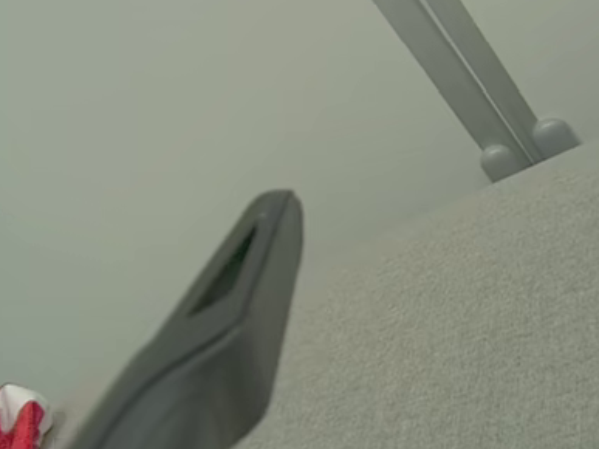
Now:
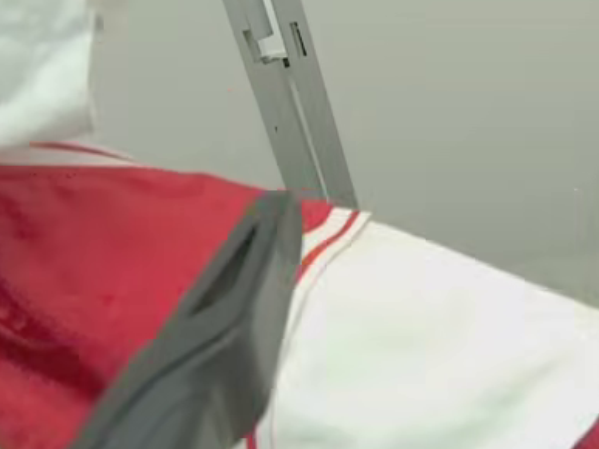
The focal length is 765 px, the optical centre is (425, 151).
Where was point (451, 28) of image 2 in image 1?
out of view
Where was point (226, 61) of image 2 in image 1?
out of view
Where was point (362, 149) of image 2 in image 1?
[503, 26]
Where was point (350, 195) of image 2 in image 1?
[505, 78]
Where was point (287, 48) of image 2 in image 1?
out of view
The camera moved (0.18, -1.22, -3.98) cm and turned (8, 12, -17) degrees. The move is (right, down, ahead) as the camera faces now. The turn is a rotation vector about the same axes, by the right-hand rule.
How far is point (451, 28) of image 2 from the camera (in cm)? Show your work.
Match in image 1: out of view, so can't triangulate
Depth by eye: about 76.4 cm
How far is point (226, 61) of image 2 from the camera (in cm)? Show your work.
Match in image 1: out of view, so can't triangulate
Depth by eye: about 80.4 cm
